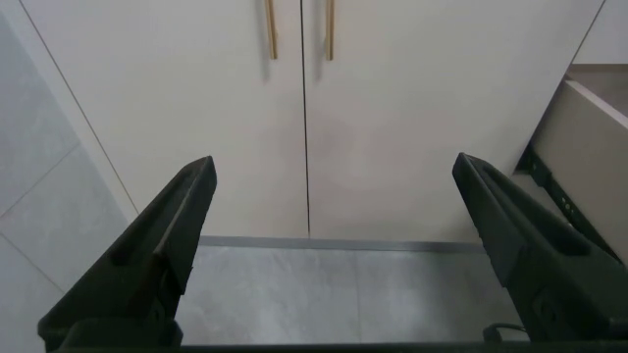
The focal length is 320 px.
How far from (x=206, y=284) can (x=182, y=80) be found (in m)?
0.544

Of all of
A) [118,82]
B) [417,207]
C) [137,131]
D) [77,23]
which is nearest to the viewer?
[77,23]

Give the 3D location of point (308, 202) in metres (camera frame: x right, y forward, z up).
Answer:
(-0.010, 0.718, -0.047)

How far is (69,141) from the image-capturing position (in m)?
0.587

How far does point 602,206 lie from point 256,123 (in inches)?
21.89

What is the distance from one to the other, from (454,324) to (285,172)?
1.795ft

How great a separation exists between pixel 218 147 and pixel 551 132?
606mm

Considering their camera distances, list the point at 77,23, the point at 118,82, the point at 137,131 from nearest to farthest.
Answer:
the point at 77,23, the point at 118,82, the point at 137,131

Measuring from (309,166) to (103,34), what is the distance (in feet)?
1.320

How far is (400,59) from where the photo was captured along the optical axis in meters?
0.494

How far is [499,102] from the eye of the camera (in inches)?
21.10

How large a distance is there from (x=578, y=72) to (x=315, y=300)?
71.3 centimetres

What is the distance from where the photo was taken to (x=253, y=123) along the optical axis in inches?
22.80

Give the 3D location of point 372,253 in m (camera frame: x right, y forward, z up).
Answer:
(0.166, 0.895, -0.202)

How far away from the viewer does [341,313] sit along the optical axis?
784mm

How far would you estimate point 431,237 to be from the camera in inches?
30.98

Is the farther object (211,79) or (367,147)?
(367,147)

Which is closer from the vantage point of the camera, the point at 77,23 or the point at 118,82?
the point at 77,23

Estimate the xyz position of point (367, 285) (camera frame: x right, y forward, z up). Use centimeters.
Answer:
(14.2, 83.3, -27.3)

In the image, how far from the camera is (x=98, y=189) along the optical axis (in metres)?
0.666

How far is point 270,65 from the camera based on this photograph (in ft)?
1.657

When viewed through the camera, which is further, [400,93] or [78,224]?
[78,224]

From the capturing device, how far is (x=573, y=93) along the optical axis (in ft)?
1.652
